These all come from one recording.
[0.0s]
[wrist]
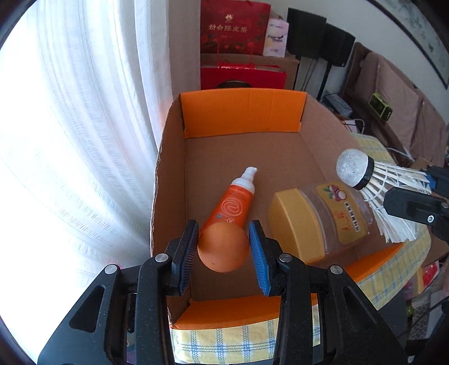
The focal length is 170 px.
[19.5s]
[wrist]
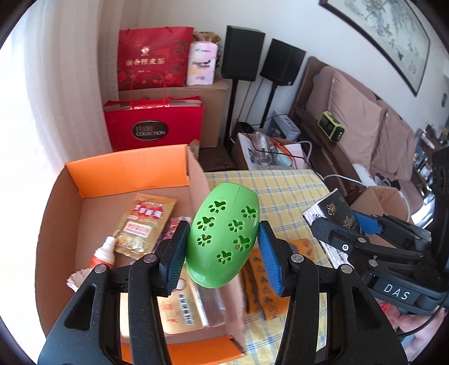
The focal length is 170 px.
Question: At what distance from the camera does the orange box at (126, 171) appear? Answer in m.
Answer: About 0.267 meters.

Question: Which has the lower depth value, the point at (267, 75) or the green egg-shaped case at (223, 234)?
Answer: The green egg-shaped case at (223, 234).

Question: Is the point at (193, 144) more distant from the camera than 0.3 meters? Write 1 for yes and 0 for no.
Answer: 1

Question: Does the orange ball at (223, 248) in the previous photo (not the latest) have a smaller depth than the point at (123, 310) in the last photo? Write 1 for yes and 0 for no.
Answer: 1

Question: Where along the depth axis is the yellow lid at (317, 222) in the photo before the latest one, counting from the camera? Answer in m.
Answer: About 0.153 meters.

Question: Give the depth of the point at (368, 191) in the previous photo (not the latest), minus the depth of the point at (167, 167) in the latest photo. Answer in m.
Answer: -0.203 meters.

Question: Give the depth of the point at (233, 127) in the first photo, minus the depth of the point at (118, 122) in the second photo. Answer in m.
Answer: -0.115 meters.

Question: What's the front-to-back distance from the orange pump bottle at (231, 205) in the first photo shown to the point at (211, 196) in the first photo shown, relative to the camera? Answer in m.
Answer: About 0.037 meters.

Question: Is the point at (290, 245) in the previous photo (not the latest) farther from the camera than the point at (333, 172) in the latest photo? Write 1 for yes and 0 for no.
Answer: 0

